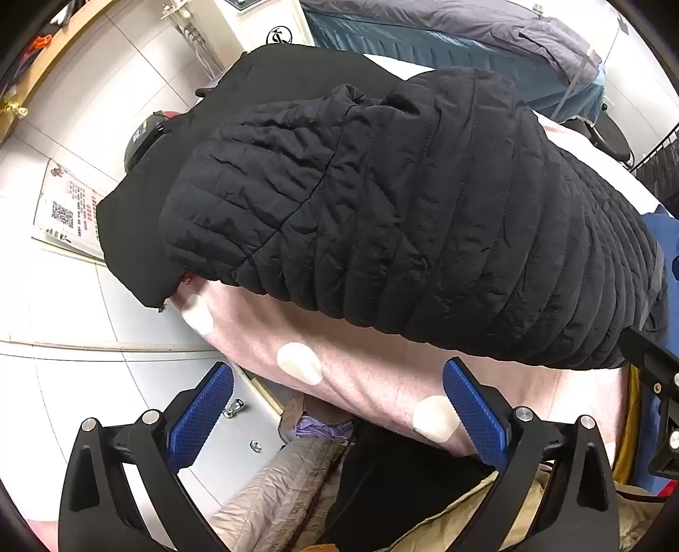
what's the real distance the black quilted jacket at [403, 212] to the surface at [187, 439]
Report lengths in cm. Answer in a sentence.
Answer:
The Euclidean distance from the black quilted jacket at [403, 212] to the surface at [187, 439] measures 13.9 cm.
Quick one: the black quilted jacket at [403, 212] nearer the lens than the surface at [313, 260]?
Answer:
yep
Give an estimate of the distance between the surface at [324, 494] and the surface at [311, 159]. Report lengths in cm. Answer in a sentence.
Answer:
A straight line from the surface at [324, 494] to the surface at [311, 159] would be 63.6 cm long.
